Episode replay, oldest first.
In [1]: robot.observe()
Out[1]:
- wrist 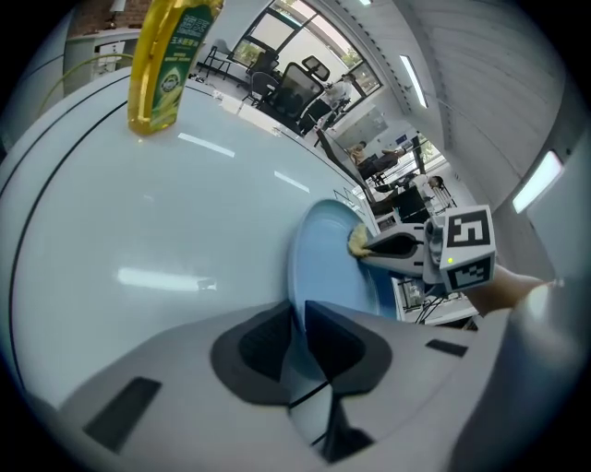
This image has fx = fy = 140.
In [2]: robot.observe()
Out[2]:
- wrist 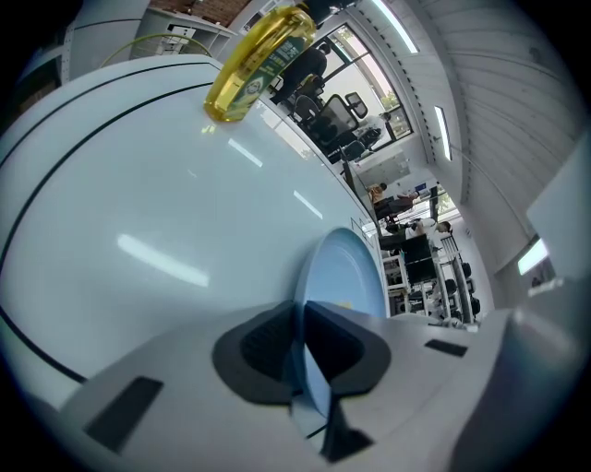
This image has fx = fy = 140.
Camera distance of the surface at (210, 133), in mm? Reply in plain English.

The surface at (210, 133) appears at a camera distance of 119 millimetres.

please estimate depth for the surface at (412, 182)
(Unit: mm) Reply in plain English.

The estimated depth of the surface at (412, 182) from the camera is 4062 millimetres.

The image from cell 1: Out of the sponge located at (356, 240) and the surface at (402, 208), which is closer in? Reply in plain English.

When the sponge located at (356, 240) and the surface at (402, 208) are compared by distance to the camera, the closer is the sponge located at (356, 240).

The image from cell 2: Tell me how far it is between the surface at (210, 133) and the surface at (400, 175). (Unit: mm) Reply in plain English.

The vector from the surface at (210, 133) to the surface at (400, 175) has a length of 5390 millimetres.

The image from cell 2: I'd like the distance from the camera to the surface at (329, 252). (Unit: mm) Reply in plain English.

The scene depth at the surface at (329, 252) is 183 millimetres.

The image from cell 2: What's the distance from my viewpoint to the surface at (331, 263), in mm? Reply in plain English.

The camera is separated from the surface at (331, 263) by 173 millimetres.

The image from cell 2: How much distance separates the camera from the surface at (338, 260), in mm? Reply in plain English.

The scene depth at the surface at (338, 260) is 187 millimetres.

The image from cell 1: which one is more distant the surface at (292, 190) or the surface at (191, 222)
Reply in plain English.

Of the two, the surface at (292, 190) and the surface at (191, 222), the farther is the surface at (292, 190).

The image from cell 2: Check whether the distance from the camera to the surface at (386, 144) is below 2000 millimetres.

No.

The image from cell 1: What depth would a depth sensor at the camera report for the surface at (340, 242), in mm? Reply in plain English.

The distance from the camera to the surface at (340, 242) is 203 millimetres.

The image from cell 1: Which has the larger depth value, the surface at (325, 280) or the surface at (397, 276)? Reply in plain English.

Out of the surface at (325, 280) and the surface at (397, 276), the one further from the camera is the surface at (397, 276).

